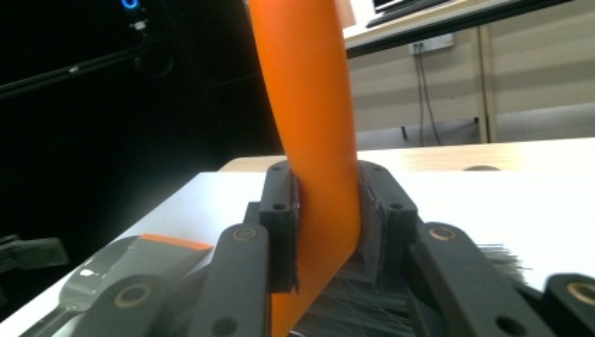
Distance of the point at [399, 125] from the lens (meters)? 1.504
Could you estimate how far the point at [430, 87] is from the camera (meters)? 1.355
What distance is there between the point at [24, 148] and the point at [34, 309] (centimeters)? 85.7
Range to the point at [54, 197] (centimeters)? 109.3
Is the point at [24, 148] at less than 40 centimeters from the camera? No.
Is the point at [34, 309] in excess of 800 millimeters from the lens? No.
